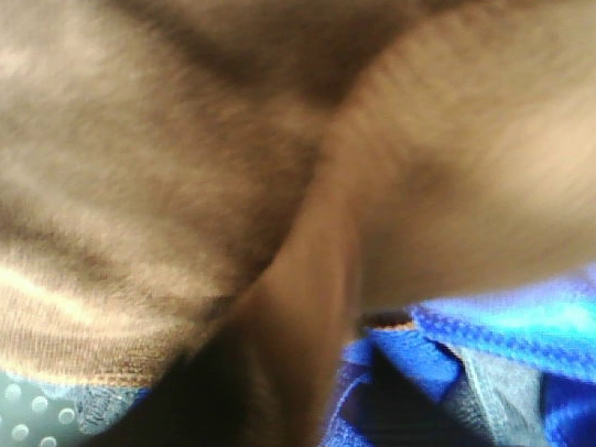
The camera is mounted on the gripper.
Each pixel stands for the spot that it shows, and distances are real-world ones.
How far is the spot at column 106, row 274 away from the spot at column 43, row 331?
Close to 30 millimeters.

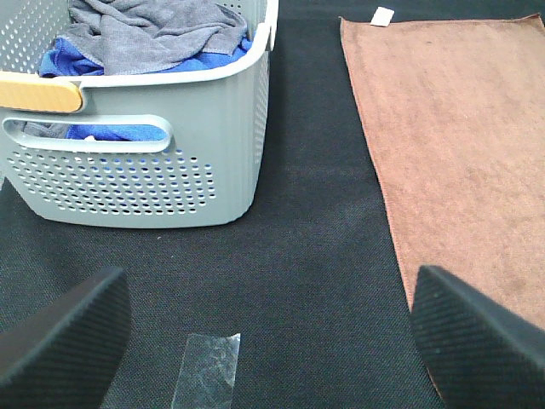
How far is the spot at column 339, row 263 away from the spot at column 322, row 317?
Close to 57 millimeters.

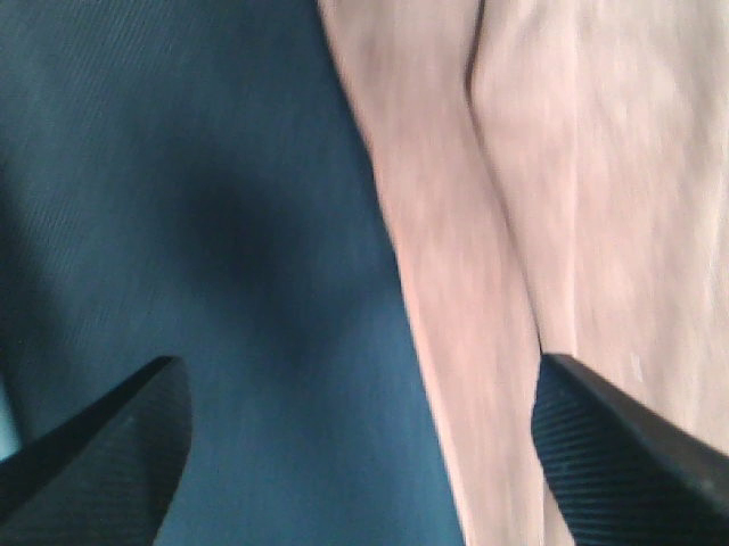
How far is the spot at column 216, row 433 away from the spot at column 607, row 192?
Close to 192 millimeters.

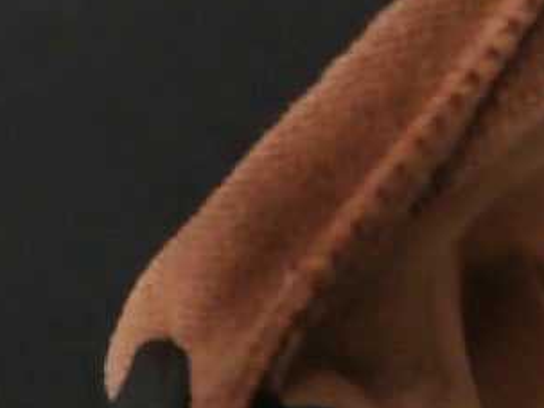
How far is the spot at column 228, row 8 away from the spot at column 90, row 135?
Close to 104 millimeters.

